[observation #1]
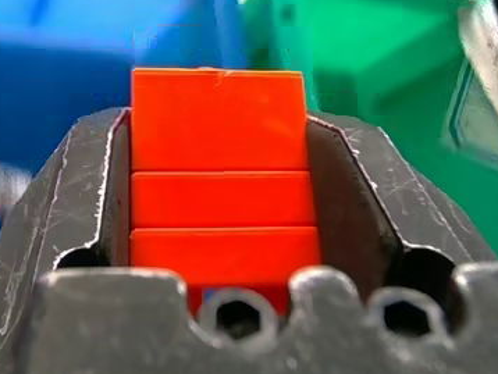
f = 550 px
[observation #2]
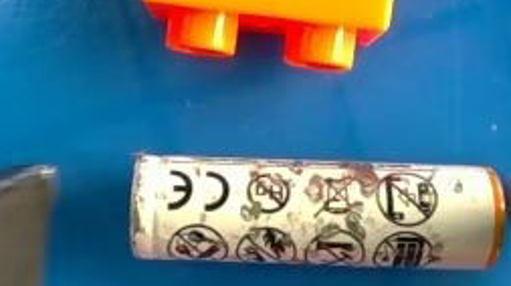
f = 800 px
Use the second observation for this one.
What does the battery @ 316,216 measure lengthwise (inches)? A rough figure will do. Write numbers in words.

two inches

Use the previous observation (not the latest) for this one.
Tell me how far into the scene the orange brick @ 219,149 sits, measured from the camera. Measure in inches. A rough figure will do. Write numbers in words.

four inches

